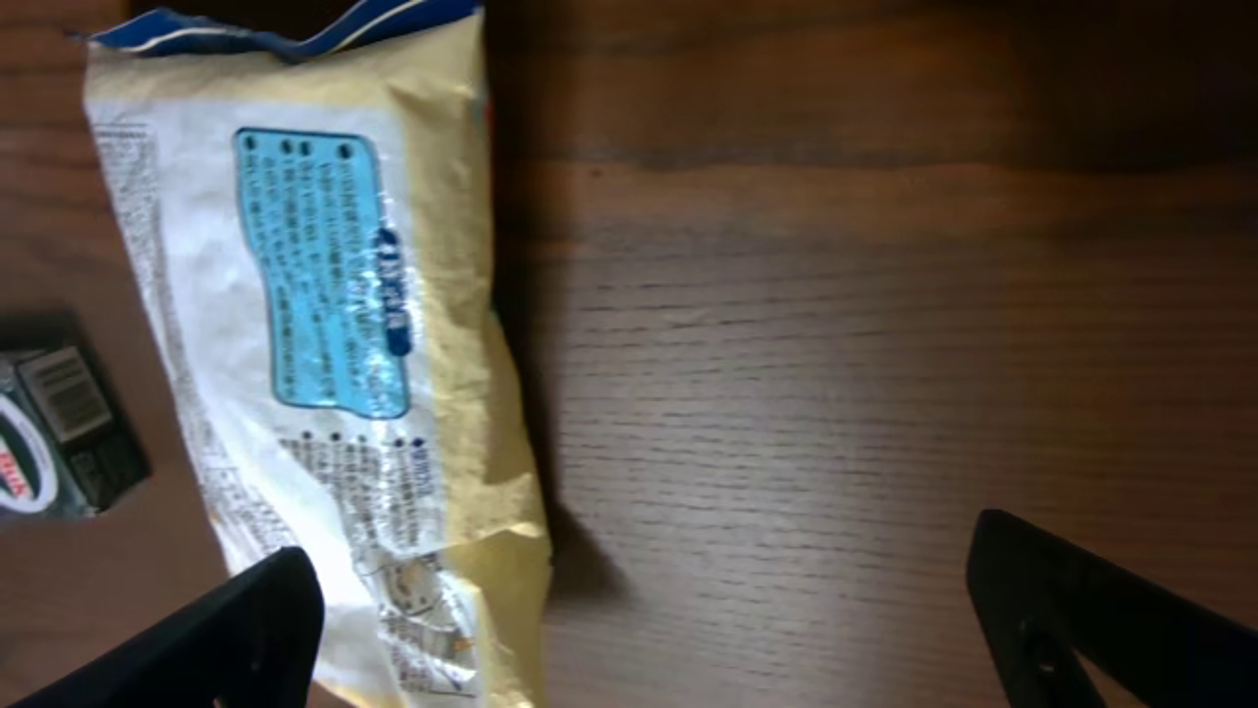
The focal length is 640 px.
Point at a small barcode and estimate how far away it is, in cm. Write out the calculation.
Position in the image: (63, 390)
Edge pixels: (47, 356), (84, 432)
Size in pixels = sqrt((84 - 47)**2 + (432 - 356)**2) = 85 px
Actual size ~ 2.9 cm
Distance from the camera = focal length * actual size / size in pixels = 640 * 2.9 / 85 = 21.8 cm
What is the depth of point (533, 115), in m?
0.156
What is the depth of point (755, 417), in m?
0.171
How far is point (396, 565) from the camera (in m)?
0.168
